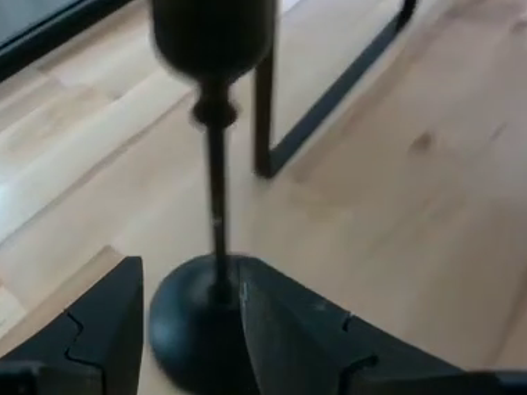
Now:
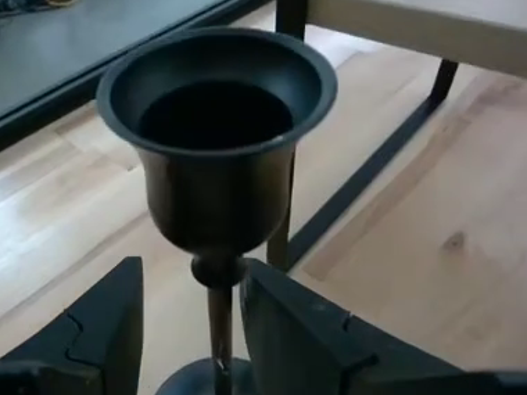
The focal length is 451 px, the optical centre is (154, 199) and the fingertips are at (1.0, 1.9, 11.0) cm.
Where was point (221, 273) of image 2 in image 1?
[215, 107]
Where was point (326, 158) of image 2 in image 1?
[304, 76]
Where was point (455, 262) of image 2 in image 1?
[423, 159]
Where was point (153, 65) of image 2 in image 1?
out of view
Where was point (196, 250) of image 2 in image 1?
[194, 76]
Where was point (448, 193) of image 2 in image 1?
[417, 99]
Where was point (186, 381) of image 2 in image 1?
[185, 274]
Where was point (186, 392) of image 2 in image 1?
[187, 279]
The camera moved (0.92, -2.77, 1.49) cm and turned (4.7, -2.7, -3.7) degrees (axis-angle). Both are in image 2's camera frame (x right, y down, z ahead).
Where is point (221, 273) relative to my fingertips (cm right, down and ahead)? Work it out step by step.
Same point in image 1: (215, 107)
Lens distortion: small
Corrected for the turn = (215, 107) rotated by (-4.7, 2.7, 3.7) degrees = (240, 149)
Parallax in y = 149 − 273 = -124 px
Pixels from centre = 149 − 199 = -50 px
Depth = (focal length × move down − pixels from centre × move ahead) / parallax = (451 × (-2.77) − (-50) × 1.49) / (-124) = (-1249.27 − (-74.5)) / (-124) = -1174.77 / (-124) = 9.5 cm
Right of the camera = (x − centre x) × depth / focal length = (221 − 154) × 9.5 / 451 = 1.4 cm
Down from the camera = (y − centre y) × depth / focal length = (273 − 199) × 9.5 / 451 = 1.6 cm
Offset = (right, down, depth) − fingertips = (1.4, 1.6, 9.5) − (1.0, 1.9, 11.0) = (0.4, -0.3, -1.5) cm
Between the fingers? yes
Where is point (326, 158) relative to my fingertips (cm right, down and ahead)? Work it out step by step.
Same point in image 1: (304, 76)
Lens distortion: small
Corrected for the turn = (304, 76) rotated by (-4.7, 2.7, 3.7) degrees = (332, 124)
Parallax in y = 124 − 158 = -34 px
Pixels from centre = 124 − 199 = -75 px
Depth = (focal length × move down − pixels from centre × move ahead) / parallax = (451 × (-2.77) − (-75) × 1.49) / (-34) = (-1249.27 − (-111.75)) / (-34) = -1137.52 / (-34) = 33.5 cm
Right of the camera = (x − centre x) × depth / focal length = (326 − 154) × 33.5 / 451 = 12.8 cm
Down from the camera = (y − centre y) × depth / focal length = (158 − 199) × 33.5 / 451 = -3.0 cm
Offset = (right, down, depth) − fingertips = (12.8, -3.0, 33.5) − (1.0, 1.9, 11.0) = (11.8, -4.9, 22.5) cm
Between the fingers? no
